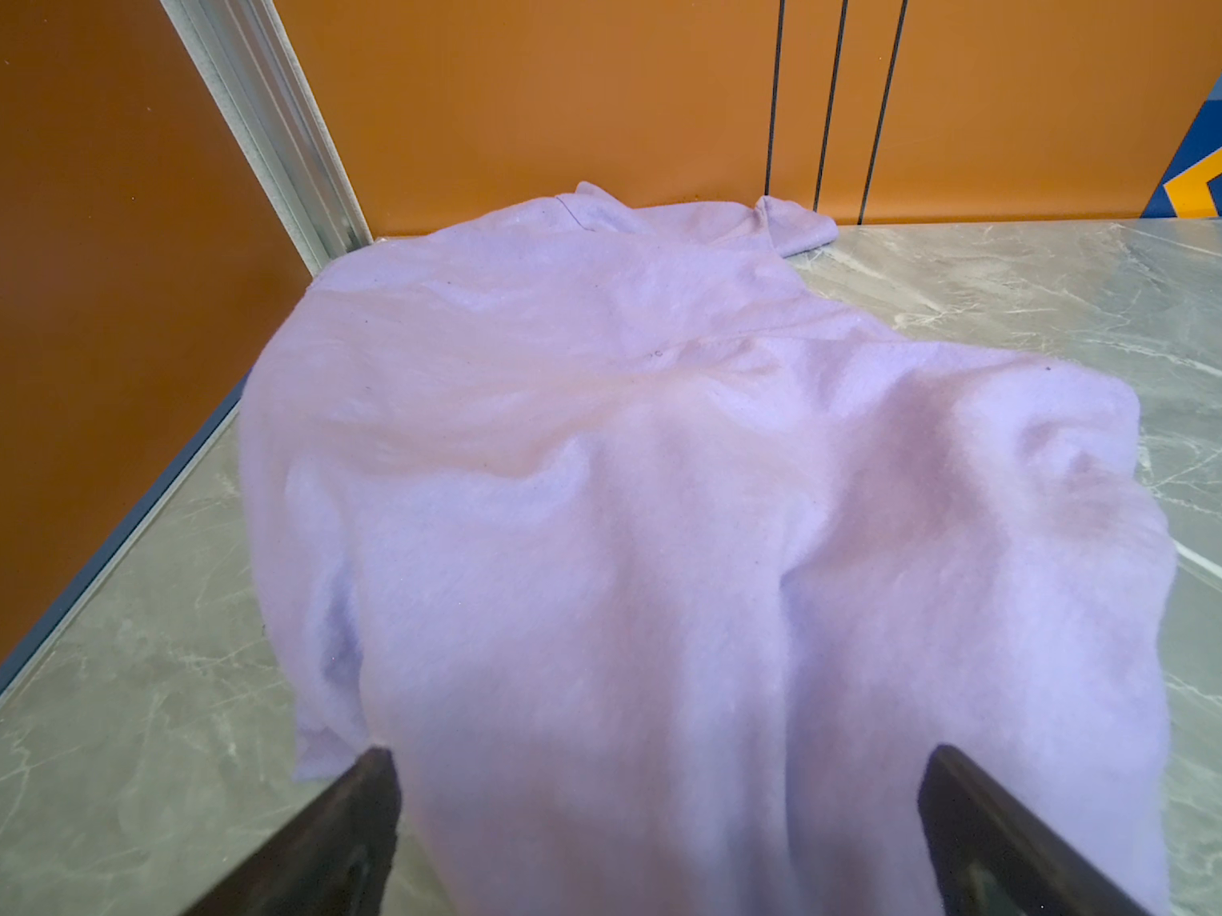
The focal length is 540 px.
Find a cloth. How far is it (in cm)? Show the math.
Location: (663, 498)
Opposite edges: (251, 571), (1175, 571)
Size in the image = 1175 - 251 = 924 px
Physical size ≈ 25.4 cm
Distance from the camera = focal length × physical size / size in the image = 540 × 25.4 / 924 = 14.8 cm
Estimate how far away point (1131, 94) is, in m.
0.35
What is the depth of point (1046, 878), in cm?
6.8
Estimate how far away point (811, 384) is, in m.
0.23
